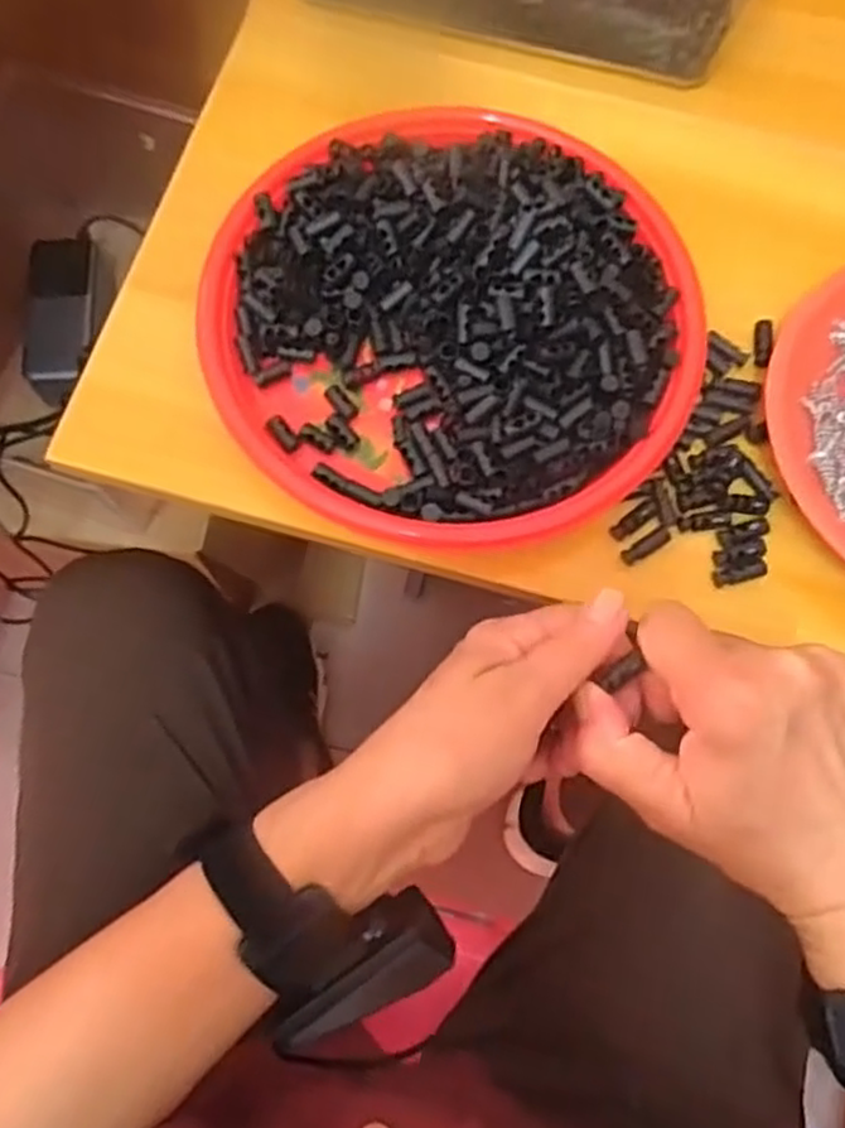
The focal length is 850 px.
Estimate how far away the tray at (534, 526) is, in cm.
41.6
